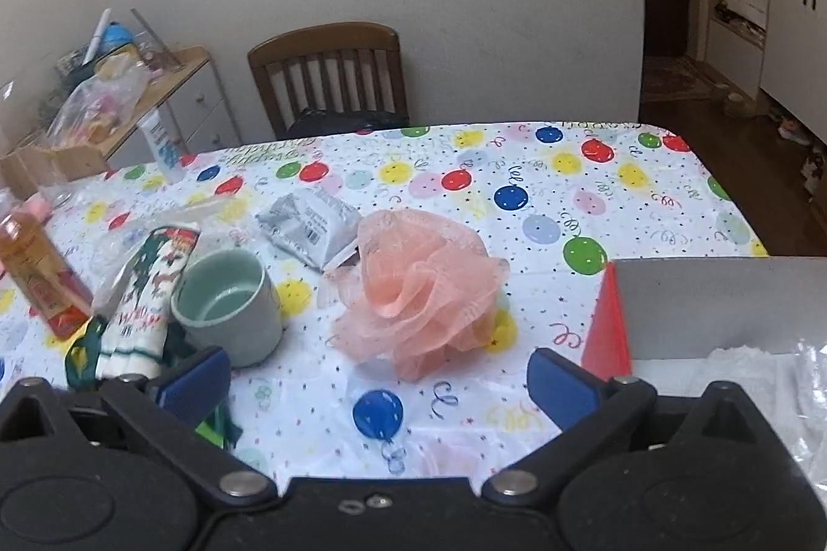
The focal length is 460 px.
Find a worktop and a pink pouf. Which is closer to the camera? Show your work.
Worktop: pixel (606, 194), depth ≈ 46.4 cm
Pink pouf: pixel (421, 289), depth ≈ 31.2 cm
Depths: 31.2 < 46.4
Closer: pink pouf
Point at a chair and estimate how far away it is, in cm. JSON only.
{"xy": [328, 72], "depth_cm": 124.2}
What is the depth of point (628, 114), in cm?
123.8
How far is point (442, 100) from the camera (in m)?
1.278
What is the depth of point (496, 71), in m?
1.202
